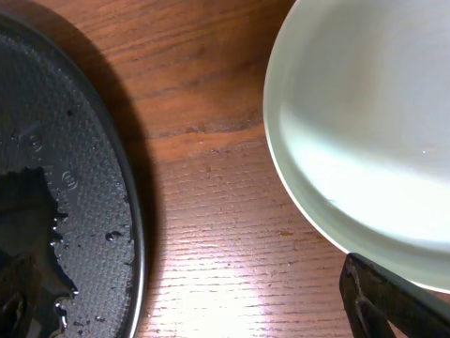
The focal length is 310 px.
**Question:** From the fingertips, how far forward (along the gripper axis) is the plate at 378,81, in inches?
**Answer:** around 4.0 in

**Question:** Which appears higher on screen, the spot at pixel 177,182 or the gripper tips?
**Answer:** the spot at pixel 177,182

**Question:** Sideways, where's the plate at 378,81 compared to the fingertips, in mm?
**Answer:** right 107 mm

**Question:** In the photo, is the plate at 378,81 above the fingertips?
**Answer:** yes

